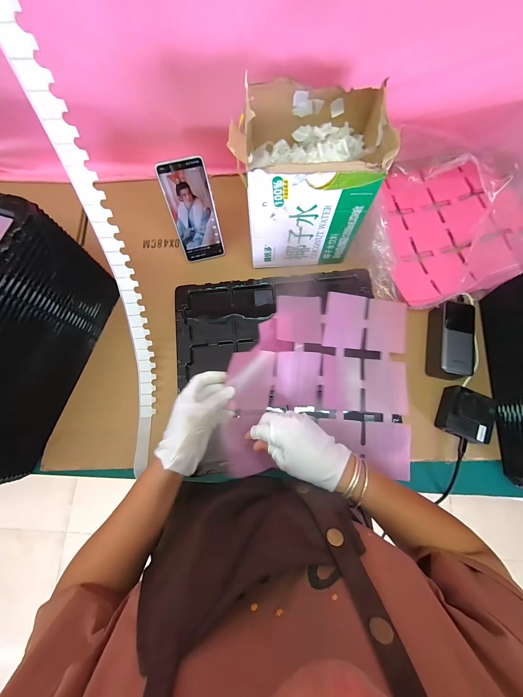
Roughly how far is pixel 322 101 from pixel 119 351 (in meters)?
0.54

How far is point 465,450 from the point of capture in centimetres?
43.4

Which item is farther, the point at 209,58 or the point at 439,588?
the point at 209,58

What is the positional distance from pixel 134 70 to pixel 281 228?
1.035ft

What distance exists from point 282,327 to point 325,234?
17.9 cm

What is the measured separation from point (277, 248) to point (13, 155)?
0.61m

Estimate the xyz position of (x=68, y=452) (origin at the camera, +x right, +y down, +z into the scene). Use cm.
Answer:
(-34.8, 18.8, 47.5)

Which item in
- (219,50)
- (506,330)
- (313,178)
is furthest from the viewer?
(506,330)

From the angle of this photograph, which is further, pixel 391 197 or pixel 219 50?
pixel 391 197

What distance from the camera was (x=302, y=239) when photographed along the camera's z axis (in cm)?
45.8

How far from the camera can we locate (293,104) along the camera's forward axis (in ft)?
1.26

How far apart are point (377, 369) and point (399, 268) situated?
221mm

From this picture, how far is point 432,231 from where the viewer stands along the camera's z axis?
0.55 m

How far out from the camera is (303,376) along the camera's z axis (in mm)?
413

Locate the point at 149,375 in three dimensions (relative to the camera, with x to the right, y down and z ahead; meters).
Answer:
(-0.195, 0.048, 0.464)

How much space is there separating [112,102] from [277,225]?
1.100 feet

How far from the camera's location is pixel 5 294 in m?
0.32

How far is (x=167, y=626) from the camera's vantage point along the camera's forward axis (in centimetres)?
21.2

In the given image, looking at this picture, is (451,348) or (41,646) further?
(451,348)

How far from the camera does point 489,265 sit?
1.600ft

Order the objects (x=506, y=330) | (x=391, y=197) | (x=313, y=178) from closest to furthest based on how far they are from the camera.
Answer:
1. (x=313, y=178)
2. (x=506, y=330)
3. (x=391, y=197)

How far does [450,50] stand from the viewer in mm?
508

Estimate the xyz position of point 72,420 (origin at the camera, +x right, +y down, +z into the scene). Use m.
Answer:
(-0.342, 0.132, 0.478)
